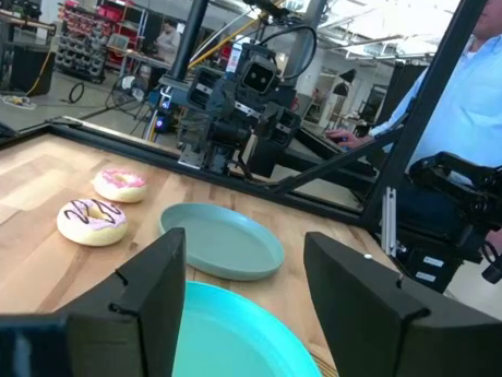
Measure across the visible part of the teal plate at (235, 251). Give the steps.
True span ≈ 18.1 cm
Edge pixels: (160, 218), (280, 265)
Span in the image = √((280 − 160)² + (265 − 218)²) = 129 px
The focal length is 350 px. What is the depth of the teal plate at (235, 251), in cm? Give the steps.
Distance = focal length × true span / span in the image = 350 × 18.1 / 129 = 49.1 cm
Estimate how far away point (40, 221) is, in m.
0.428
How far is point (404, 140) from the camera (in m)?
0.751
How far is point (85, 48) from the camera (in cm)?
427.3
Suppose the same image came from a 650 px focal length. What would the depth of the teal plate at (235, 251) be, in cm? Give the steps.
Distance = focal length × true span / span in the image = 650 × 18.1 / 129 = 91.2 cm
